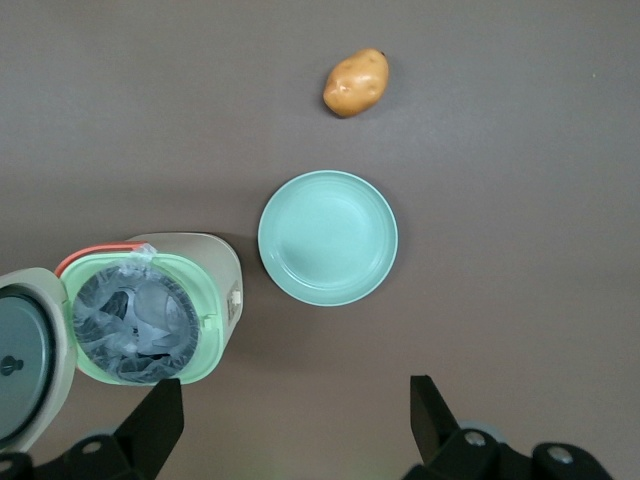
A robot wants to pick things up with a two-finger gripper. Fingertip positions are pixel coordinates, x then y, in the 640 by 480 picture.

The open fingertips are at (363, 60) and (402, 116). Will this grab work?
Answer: No

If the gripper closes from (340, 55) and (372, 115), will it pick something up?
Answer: Yes

